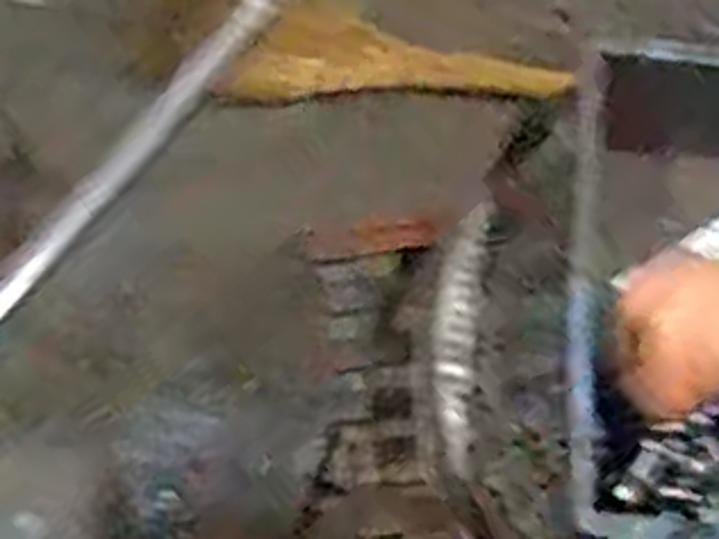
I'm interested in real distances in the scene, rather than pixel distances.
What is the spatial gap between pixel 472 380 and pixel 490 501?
7.3cm

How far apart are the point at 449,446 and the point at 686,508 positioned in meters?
0.133

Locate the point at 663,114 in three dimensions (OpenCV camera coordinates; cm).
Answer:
(17.8, -9.1, 74.8)

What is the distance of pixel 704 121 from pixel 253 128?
267 mm

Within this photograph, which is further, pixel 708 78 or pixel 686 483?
pixel 708 78

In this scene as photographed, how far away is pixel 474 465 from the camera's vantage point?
2.229 ft

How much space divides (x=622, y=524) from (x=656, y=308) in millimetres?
101

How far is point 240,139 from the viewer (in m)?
0.778

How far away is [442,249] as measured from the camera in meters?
0.764

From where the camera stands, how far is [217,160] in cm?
77.2

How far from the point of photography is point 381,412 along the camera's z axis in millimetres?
708

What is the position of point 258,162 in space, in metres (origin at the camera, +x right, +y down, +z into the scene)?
(-0.060, -0.064, 0.781)

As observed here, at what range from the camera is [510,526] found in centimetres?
65.9

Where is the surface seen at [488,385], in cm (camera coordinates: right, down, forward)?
(7.1, 6.4, 71.0)

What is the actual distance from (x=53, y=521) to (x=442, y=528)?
7.56 inches

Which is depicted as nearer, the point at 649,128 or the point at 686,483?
the point at 686,483

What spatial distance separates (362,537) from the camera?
0.677 metres

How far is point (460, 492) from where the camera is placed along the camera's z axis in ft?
2.151

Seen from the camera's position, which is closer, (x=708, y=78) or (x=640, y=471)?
(x=640, y=471)

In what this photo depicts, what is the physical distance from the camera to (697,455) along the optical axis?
0.618 metres

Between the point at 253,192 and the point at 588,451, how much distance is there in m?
0.272
